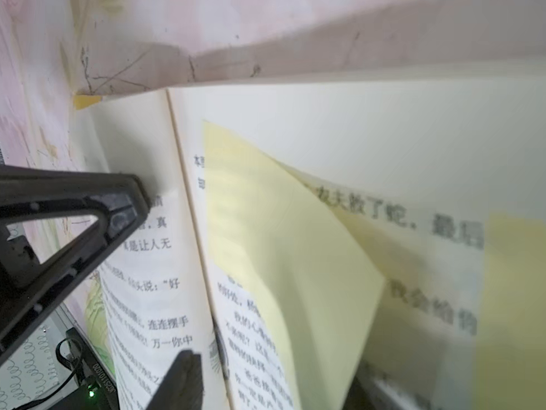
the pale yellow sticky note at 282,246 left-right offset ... 0.007 m to the right
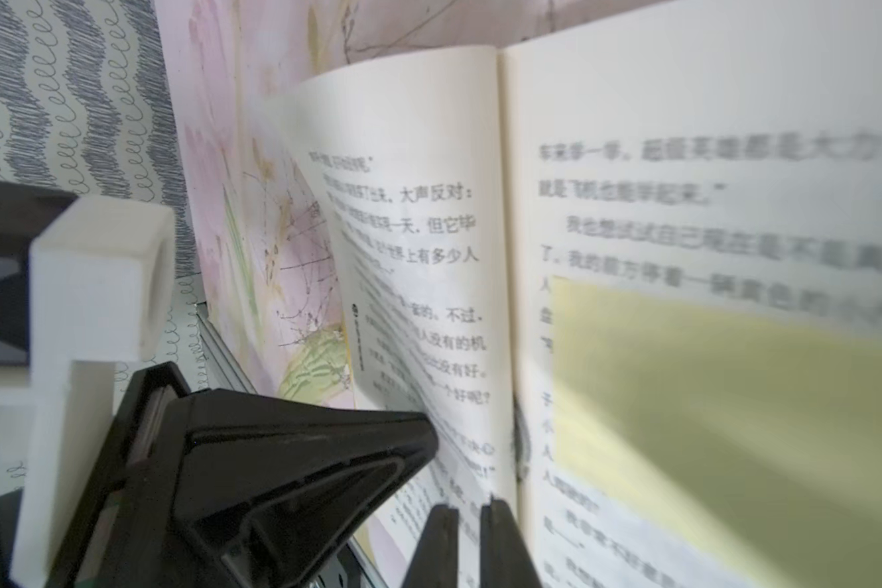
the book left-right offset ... 0.045 m to the right
